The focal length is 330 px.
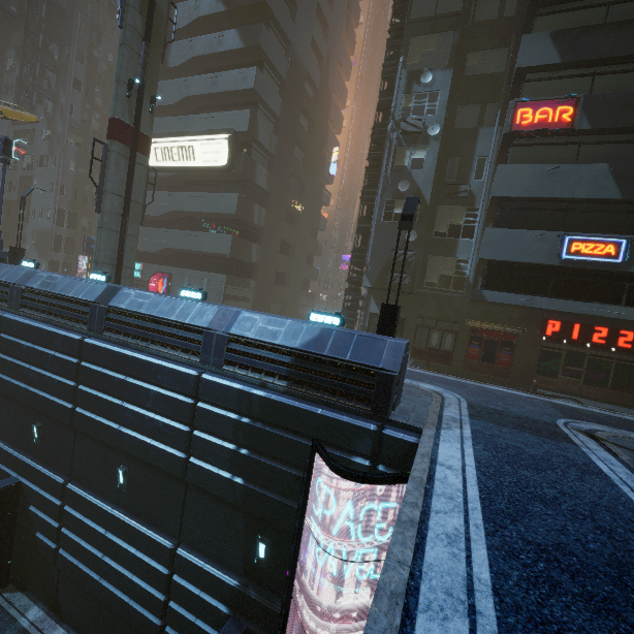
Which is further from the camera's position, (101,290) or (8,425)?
(8,425)

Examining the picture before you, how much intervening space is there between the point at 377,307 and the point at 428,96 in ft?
40.2

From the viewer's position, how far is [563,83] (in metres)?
15.4

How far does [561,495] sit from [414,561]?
399cm

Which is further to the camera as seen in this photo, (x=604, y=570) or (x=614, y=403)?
(x=614, y=403)

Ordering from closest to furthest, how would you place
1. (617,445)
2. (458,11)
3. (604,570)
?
(604,570), (617,445), (458,11)

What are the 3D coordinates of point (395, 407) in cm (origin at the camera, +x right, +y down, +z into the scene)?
(232, 266, 972)

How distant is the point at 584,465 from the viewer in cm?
771

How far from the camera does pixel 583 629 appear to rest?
10.7ft

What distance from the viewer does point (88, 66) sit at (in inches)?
1500

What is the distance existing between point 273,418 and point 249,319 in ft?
11.0

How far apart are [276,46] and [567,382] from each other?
3019cm

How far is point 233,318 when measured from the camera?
37.3 ft

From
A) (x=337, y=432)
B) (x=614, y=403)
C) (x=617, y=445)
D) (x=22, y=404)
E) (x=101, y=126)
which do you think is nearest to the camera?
(x=337, y=432)

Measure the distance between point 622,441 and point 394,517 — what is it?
25.5ft

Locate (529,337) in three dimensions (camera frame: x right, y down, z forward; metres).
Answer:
(11.45, 1.10, 17.98)

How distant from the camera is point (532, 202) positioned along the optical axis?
51.8ft

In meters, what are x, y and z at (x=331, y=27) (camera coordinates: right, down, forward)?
(1.46, -28.55, 32.90)

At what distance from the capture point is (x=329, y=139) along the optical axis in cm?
3675

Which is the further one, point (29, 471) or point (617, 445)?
point (29, 471)

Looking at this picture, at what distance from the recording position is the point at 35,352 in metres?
14.1

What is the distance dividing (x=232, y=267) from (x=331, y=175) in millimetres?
18600

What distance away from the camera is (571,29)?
49.3 ft
